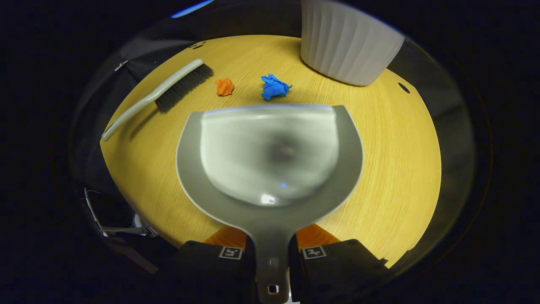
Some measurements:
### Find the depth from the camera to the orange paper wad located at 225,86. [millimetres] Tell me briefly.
Estimated at 188 mm.

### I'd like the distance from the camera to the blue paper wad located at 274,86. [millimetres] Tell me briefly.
180 mm.

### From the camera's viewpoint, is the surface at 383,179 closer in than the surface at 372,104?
yes

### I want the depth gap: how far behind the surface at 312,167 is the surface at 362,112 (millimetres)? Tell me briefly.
By about 31 mm.

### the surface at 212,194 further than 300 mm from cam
no

